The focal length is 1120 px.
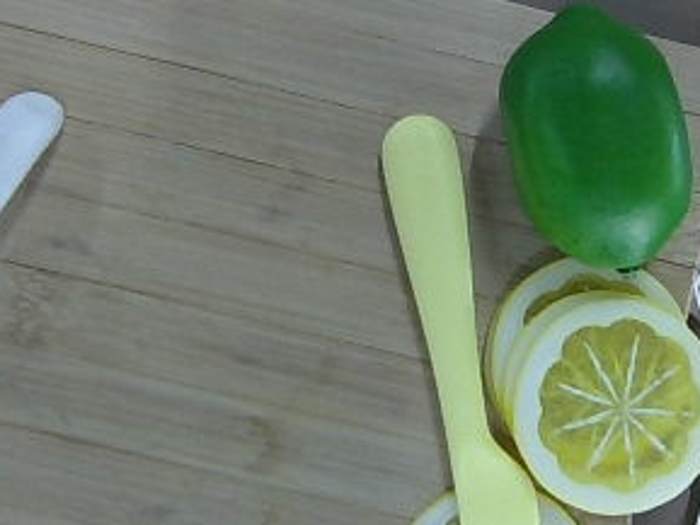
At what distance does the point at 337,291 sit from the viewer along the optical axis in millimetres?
331

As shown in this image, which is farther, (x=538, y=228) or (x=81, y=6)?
(x=81, y=6)

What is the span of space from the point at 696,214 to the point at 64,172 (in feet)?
0.613

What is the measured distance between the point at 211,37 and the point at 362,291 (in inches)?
3.45

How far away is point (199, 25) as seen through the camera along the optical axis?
33.3cm

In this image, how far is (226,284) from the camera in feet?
1.094

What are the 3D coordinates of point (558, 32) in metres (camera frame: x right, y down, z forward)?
(0.055, -0.061, 0.290)

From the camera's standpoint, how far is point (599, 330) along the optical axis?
311 mm

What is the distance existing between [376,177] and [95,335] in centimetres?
9.3

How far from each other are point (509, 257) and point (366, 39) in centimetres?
7.7

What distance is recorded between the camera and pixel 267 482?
33.3 centimetres

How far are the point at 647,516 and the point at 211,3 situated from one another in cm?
20.1

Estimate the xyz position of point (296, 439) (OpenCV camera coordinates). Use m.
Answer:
(-0.015, 0.051, 0.332)

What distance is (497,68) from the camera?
328mm

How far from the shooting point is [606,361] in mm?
311

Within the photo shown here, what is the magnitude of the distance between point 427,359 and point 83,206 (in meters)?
0.110

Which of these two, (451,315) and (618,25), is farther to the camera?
(451,315)

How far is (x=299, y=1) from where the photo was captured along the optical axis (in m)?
0.331

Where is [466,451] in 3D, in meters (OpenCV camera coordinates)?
(0.033, 0.053, 0.321)

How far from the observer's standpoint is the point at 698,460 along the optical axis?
1.014ft
